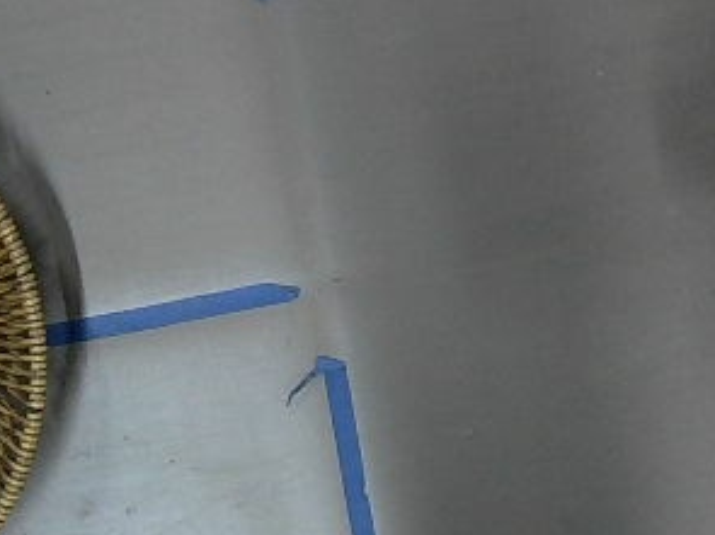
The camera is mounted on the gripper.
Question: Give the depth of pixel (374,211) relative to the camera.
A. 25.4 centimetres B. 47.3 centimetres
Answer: B.

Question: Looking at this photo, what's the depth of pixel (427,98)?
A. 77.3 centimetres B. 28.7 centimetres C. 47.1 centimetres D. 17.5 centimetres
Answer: C.

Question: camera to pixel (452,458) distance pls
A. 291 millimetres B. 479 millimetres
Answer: B.

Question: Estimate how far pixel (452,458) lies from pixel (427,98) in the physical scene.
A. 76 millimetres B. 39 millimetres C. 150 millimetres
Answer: C.

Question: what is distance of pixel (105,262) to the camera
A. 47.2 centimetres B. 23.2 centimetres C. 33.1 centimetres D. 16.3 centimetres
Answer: A.

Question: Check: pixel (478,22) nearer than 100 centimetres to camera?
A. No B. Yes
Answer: B.

